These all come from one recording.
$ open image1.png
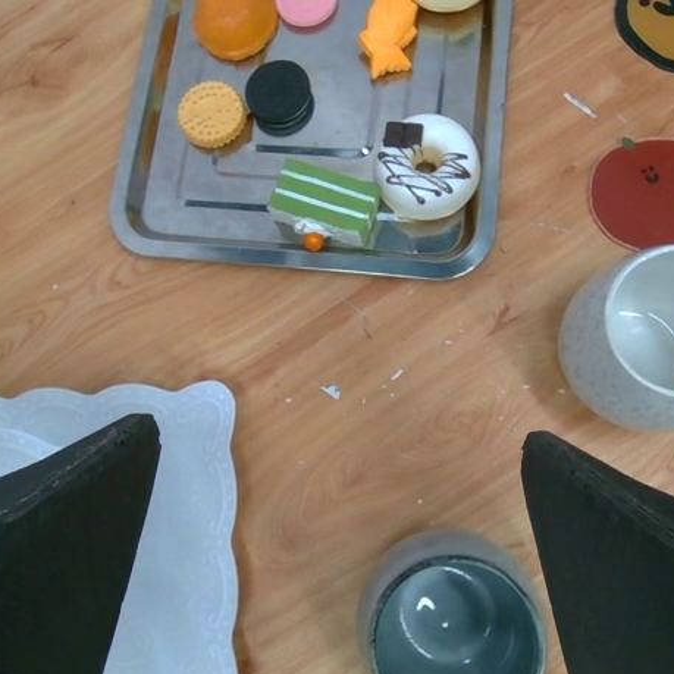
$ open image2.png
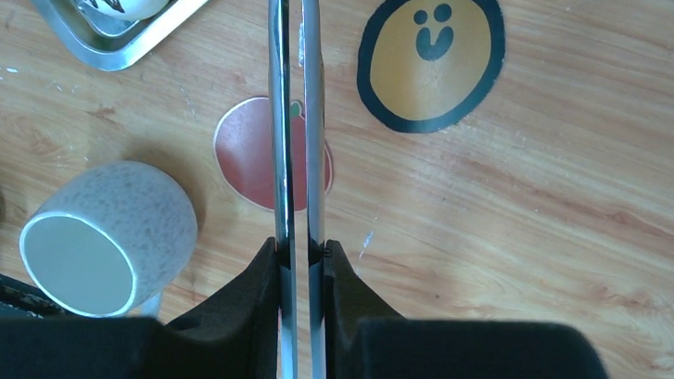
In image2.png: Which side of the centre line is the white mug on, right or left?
left
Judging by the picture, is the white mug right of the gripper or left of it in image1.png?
right
